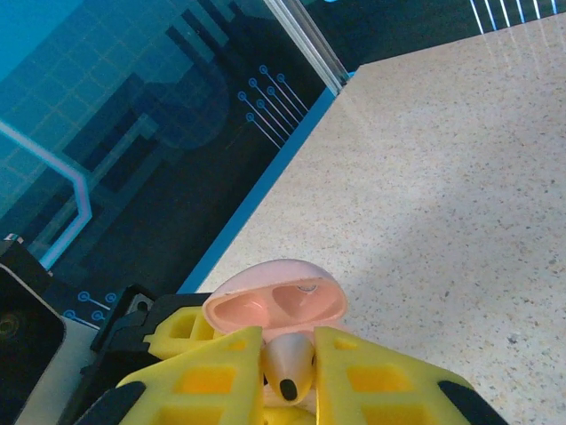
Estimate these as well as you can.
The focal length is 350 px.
Depth comparison of the spot at pixel (x=167, y=181) and the spot at pixel (x=293, y=348): the farther is the spot at pixel (x=167, y=181).
The spot at pixel (x=267, y=85) lies at roughly 72.3 cm from the camera.
Of the spot at pixel (x=109, y=36) and the spot at pixel (x=161, y=365), the one nearer the lens is the spot at pixel (x=161, y=365).
The picture puts the spot at pixel (x=473, y=217) at a depth of 34.8 cm.
